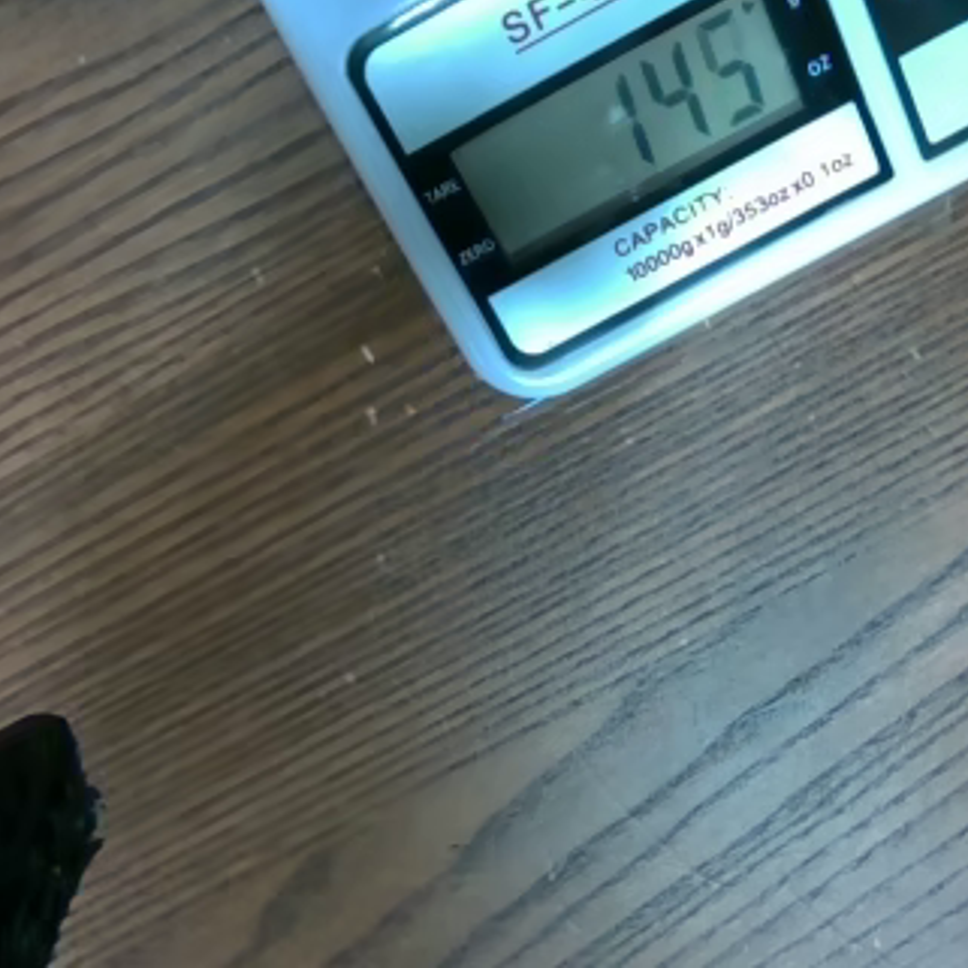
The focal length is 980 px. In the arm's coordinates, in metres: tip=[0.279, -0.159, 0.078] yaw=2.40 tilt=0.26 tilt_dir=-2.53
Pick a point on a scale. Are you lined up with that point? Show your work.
Scale: at (658, 79)
Going straight down, the gripper lands at: (537, 516)
Gap right in the image ≈ 0.017 m
Gap up in the image ≈ 0.074 m
Image right, in the arm's axes = (cos(yaw), sin(yaw)) = (cos(2.40), sin(2.40)) = (-0.737, 0.675)
Image up, in the arm's axes = (-sin(yaw), cos(yaw)) = (-0.675, -0.737)
Move = gap right × image right + gap up × image up = 0.017 × (-0.737, 0.675) + 0.074 × (-0.675, -0.737) = (-0.062, -0.043) m
Goal = tip + move = (0.279, -0.159) + (-0.062, -0.043) = (0.217, -0.202) m
Length of the move = √((-0.062)² + (-0.043)²) = 0.075 m
Lined up (within 0.02 m)? 0.075 ≥ 0.02, so no
